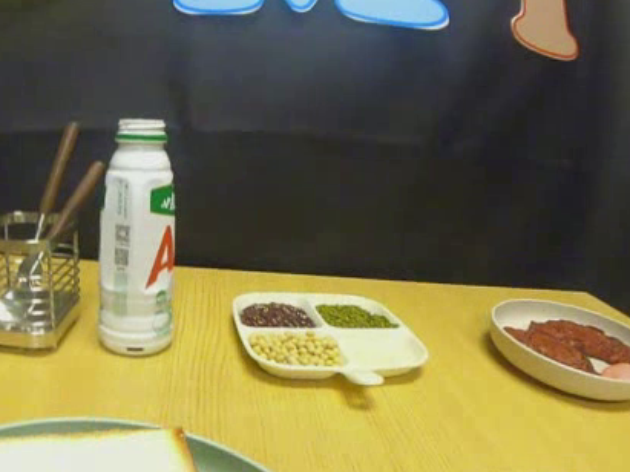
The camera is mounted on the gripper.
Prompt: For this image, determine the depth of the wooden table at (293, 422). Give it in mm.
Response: 311 mm

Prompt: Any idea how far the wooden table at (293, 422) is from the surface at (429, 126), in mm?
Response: 490 mm

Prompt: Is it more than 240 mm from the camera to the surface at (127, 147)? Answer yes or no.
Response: Yes

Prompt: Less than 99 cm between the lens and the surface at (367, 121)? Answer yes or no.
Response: Yes

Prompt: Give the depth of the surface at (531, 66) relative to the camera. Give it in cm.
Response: 66.3 cm

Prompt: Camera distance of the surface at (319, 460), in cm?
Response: 27.0 cm

